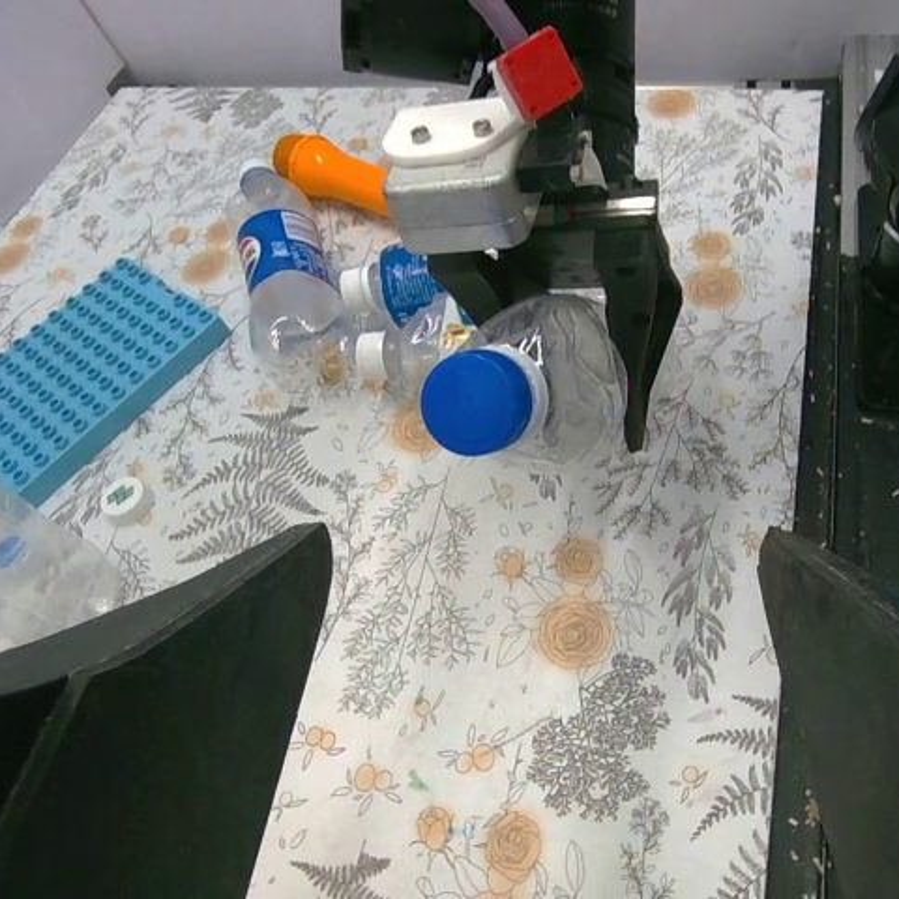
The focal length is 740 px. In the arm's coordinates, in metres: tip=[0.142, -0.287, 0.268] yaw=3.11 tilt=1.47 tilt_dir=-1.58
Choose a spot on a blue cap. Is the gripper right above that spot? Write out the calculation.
Blue cap: pixel (478, 394)
Going straight down, the gripper lands at: (617, 778)
Offset right in the picture: about -0.023 m
Offset up in the picture: about 0.058 m
Picture right, in the arm's axes = (cos(yaw), sin(yaw)) = (cos(3.11), sin(3.11)) = (-1.000, 0.032)
Picture up, in the arm's axes = (-sin(yaw), cos(yaw)) = (-0.032, -1.000)
Move = offset right * picture right + offset up * picture up = -0.023 * (-1.000, 0.032) + 0.058 * (-0.032, -1.000) = (0.021, -0.059) m
New position = tip + move = (0.142, -0.287) + (0.021, -0.059) = (0.163, -0.346) m
Distance to move = sqrt(0.021^2 + (-0.059)^2) = 0.063 m
Lined up (within 0.02 m)? 0.063 >= 0.02, so no
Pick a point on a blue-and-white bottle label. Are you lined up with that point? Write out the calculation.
Blue-and-white bottle label: pixel (278, 238)
Going straight down, the gripper lands at: (617, 778)
Offset right in the picture: about -0.217 m
Offset up in the picture: about 0.336 m
Picture right, in the arm's axes = (cos(yaw), sin(yaw)) = (cos(3.11), sin(3.11)) = (-1.000, 0.032)
Picture up, in the arm's axes = (-sin(yaw), cos(yaw)) = (-0.032, -1.000)
Move = offset right * picture right + offset up * picture up = -0.217 * (-1.000, 0.032) + 0.336 * (-0.032, -1.000) = (0.206, -0.343) m
New position = tip + move = (0.142, -0.287) + (0.206, -0.343) = (0.348, -0.630) m
Distance to move = sqrt(0.206^2 + (-0.343)^2) = 0.400 m
Lined up (within 0.02 m)? 0.400 >= 0.02, so no
